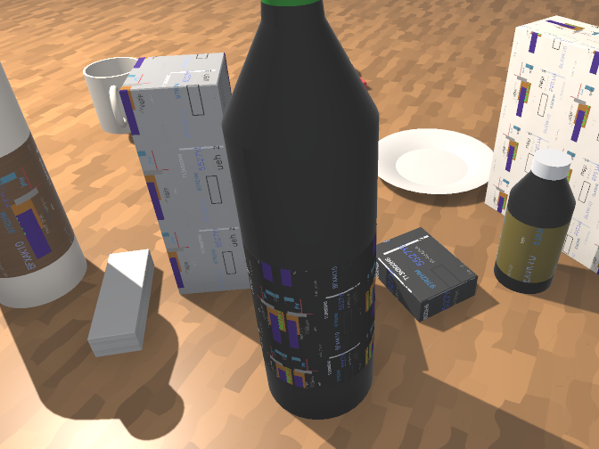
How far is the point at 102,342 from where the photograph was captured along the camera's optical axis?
45.6cm

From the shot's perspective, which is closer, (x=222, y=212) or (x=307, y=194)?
(x=307, y=194)

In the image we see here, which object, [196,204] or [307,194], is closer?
[307,194]

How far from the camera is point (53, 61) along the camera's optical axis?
3.550ft

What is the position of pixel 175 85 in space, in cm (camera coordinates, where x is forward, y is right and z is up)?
(39.4, -9.2, 10.3)

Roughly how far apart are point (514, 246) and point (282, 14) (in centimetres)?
32.0

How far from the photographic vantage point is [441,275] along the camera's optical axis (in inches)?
18.66

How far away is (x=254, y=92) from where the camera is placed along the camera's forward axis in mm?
261

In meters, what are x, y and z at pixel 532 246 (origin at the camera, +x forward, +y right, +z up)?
(0.449, 0.207, -0.020)

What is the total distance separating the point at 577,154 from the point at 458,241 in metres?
0.147

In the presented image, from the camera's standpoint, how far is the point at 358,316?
0.345 m

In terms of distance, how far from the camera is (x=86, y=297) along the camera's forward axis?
1.732 ft

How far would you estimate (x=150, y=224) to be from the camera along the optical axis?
616mm

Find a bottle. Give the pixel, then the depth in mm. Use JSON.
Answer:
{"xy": [536, 224], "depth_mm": 436}

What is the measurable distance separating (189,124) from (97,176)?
0.352 meters

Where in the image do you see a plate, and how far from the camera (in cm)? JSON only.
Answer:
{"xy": [434, 161], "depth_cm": 67.6}

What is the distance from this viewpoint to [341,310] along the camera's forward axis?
0.331 m

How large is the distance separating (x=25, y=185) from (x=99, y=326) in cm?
13.7
